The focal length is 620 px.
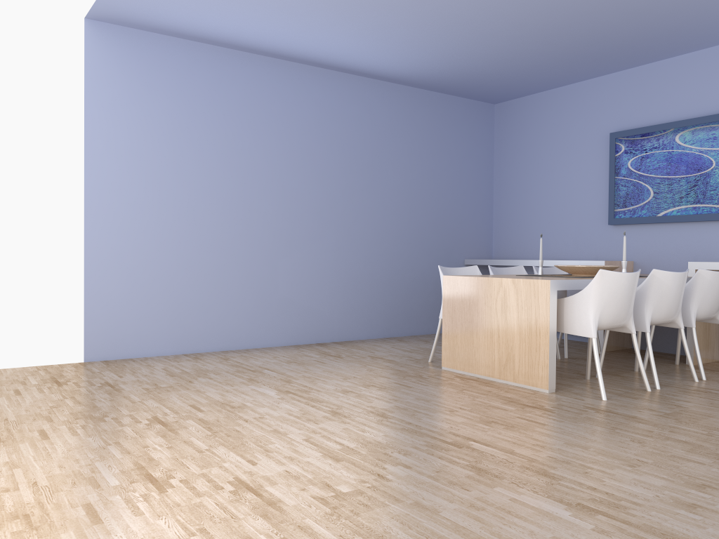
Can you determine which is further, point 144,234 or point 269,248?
point 269,248

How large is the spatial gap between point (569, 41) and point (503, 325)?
8.69 feet

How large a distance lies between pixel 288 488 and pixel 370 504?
1.09ft

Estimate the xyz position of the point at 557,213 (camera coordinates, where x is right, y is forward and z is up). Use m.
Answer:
(2.13, 6.71, 0.61)

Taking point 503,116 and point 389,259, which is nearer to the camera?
point 389,259

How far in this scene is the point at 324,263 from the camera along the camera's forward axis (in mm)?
6146

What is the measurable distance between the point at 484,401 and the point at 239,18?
3409 millimetres

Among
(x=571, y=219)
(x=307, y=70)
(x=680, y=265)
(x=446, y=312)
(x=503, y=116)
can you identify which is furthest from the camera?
(x=503, y=116)

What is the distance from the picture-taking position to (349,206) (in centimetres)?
630

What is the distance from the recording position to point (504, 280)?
4.24 meters

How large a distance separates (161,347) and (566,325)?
3.27m

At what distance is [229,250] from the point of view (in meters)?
5.58

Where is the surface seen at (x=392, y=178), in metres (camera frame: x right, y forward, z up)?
(0.35, 6.60, 0.96)

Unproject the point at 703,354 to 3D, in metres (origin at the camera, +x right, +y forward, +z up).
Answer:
(2.85, 5.15, -0.70)

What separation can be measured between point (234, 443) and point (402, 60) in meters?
4.17

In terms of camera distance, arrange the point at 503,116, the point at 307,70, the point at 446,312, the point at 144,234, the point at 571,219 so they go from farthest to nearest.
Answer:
the point at 503,116 → the point at 571,219 → the point at 307,70 → the point at 144,234 → the point at 446,312

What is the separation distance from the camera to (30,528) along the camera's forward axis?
75.7 inches

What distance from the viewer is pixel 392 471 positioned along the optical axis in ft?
8.12

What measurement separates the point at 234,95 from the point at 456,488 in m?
4.31

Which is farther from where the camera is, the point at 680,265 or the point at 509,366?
the point at 680,265

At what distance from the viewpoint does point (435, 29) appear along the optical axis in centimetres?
503

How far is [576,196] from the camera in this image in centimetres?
651

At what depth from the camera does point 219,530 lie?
192cm
